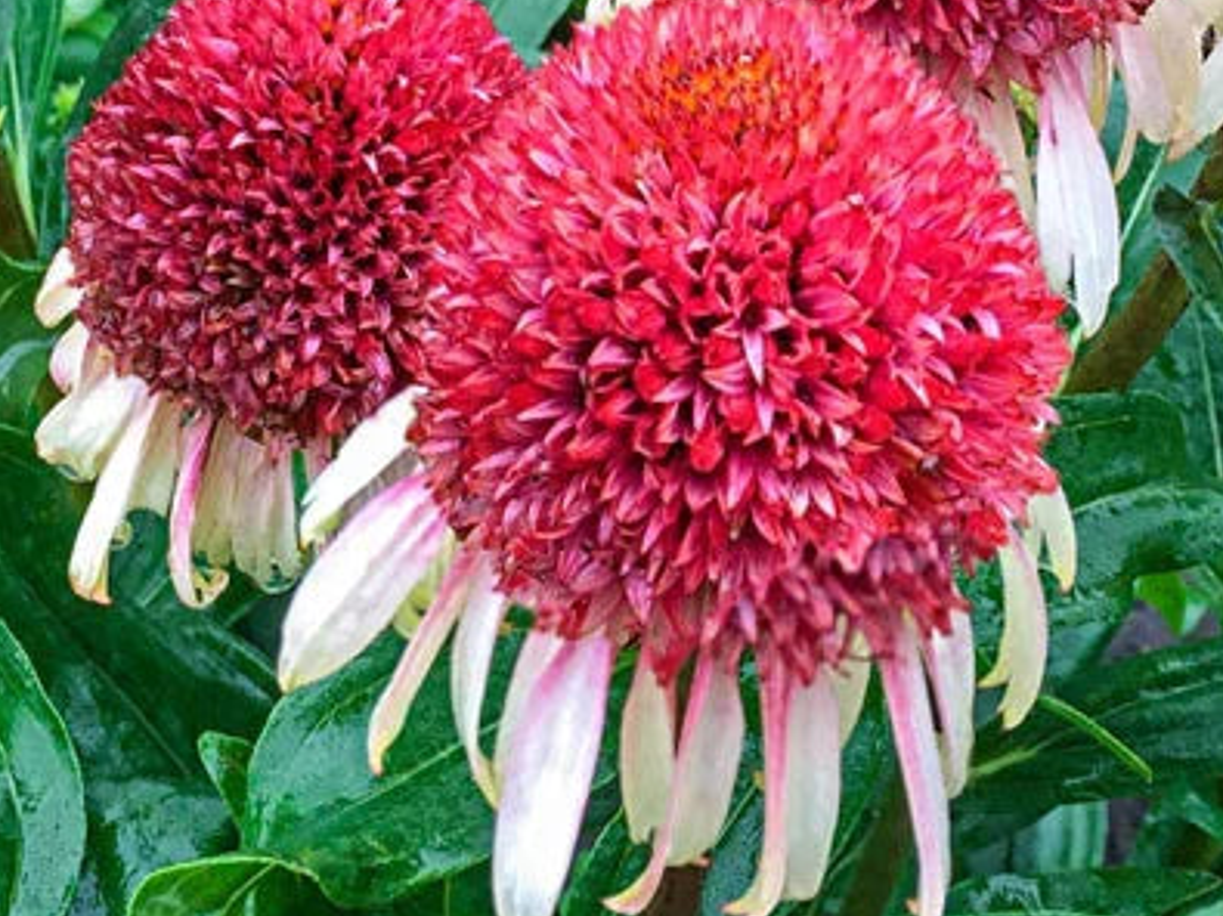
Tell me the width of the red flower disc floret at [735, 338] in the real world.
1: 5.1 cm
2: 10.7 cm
1
